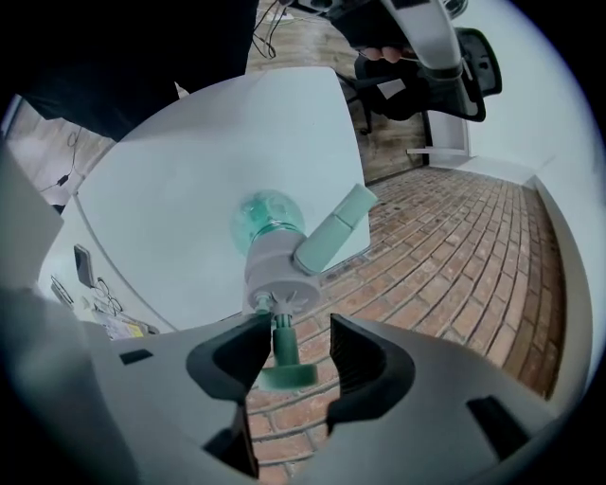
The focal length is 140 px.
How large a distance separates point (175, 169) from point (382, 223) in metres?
0.767

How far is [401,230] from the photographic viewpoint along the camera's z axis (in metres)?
0.528

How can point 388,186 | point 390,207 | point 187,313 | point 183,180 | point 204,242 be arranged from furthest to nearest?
point 388,186 → point 390,207 → point 187,313 → point 204,242 → point 183,180

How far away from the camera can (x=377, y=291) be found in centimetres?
35.7

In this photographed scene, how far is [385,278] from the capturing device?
1.251 ft

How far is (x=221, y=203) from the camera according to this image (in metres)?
0.299

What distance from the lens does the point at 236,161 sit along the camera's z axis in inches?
10.79

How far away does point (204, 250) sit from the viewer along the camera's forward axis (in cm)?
32.8

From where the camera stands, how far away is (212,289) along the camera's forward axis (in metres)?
0.377

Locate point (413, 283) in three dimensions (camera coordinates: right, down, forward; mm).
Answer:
(318, 105, 329)

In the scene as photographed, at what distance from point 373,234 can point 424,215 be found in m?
0.306

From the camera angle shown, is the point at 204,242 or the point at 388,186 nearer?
the point at 204,242

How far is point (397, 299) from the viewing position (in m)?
0.314

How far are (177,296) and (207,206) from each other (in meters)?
0.293

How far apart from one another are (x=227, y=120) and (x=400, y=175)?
159.9 centimetres

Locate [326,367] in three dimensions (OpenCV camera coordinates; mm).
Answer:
(58, 256, 246)

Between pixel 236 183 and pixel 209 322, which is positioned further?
pixel 209 322
